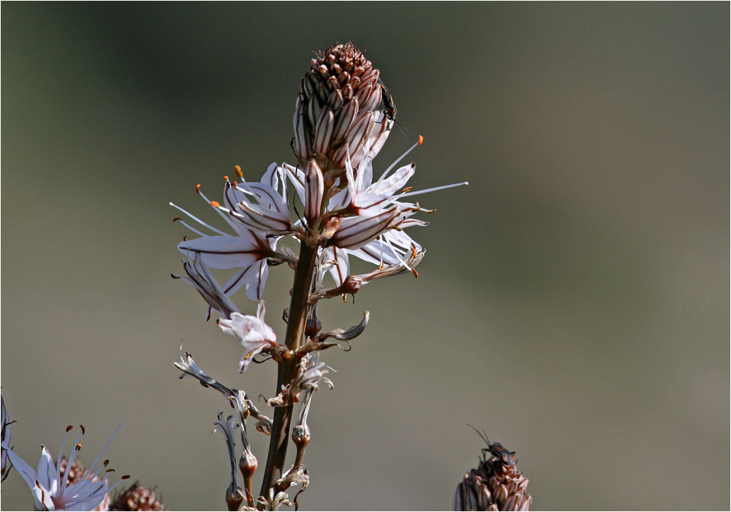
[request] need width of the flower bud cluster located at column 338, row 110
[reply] 0.017 meters.
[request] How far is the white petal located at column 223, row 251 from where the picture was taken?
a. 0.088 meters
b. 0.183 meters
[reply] b.
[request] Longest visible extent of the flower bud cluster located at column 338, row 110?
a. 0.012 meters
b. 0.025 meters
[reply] b.
